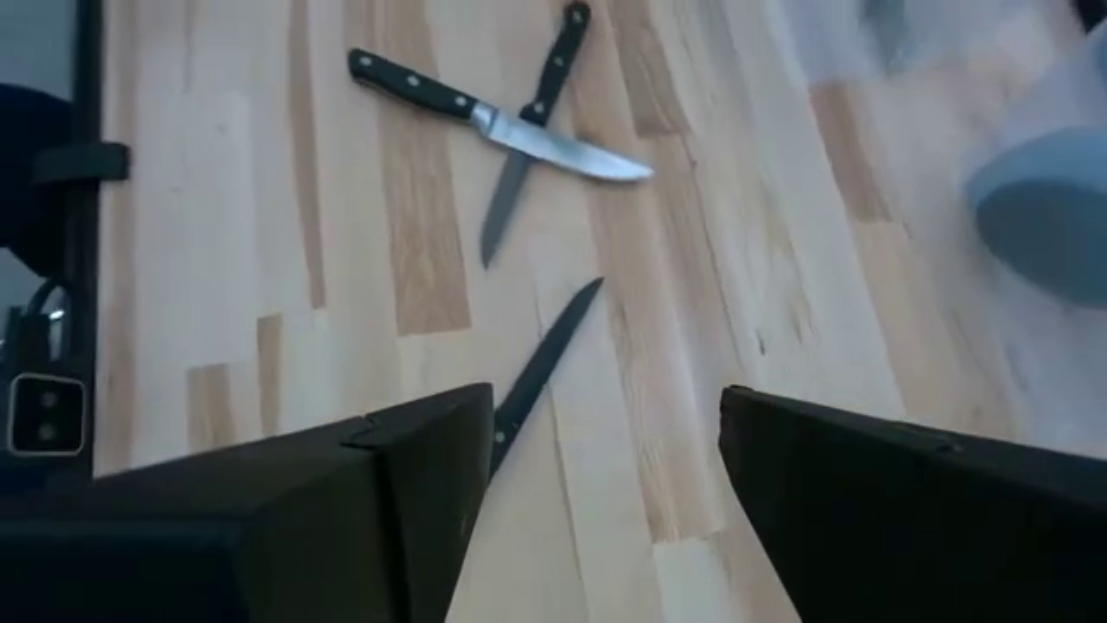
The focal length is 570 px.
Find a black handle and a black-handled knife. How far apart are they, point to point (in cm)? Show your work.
Black handle: pixel (374, 71), depth ≈ 38.3 cm
Black-handled knife: pixel (537, 113), depth ≈ 39.1 cm
Offset across the image ≈ 11.4 cm
Depth offset = 39.1 - 38.3 = 0.8 cm
Total distance = sqrt(offset across the image^2 + depth offset^2) = sqrt(11.4^2 + 0.8^2) = 11.4 cm
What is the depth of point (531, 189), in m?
0.384
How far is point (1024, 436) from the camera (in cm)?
35.3
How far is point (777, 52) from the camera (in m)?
0.416
